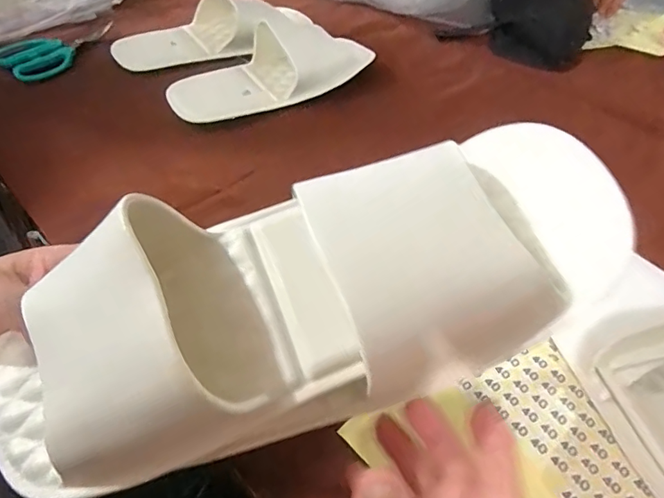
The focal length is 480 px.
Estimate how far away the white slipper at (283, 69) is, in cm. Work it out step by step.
Opposite edges: (175, 113), (370, 49)
Actual size across the line of sight ≈ 24.9 cm
Size in the image = √((370 - 175)² + (113 - 49)²) = 205 px
Depth = focal length × actual size / size in the image = 480 × 24.9 / 205 = 58.3 cm
